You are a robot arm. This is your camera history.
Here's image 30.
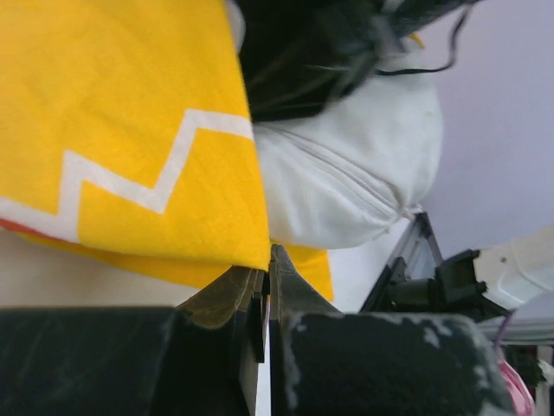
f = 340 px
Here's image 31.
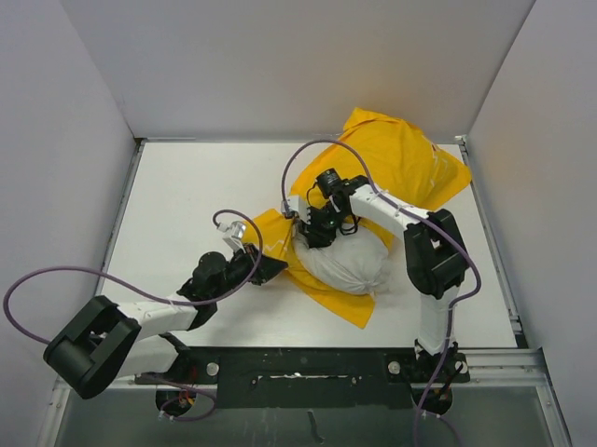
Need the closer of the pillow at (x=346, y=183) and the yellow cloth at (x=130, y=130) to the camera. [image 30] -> the yellow cloth
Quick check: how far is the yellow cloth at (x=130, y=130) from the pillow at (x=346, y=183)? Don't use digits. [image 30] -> fifteen centimetres
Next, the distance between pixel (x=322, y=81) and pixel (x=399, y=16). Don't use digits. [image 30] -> five centimetres
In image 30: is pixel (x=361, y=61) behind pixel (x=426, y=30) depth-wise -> nope
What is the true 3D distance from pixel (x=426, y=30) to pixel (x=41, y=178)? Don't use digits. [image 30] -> seventy centimetres
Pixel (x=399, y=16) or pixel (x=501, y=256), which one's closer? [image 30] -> pixel (x=399, y=16)
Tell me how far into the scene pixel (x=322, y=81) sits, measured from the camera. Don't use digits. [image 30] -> seventeen centimetres
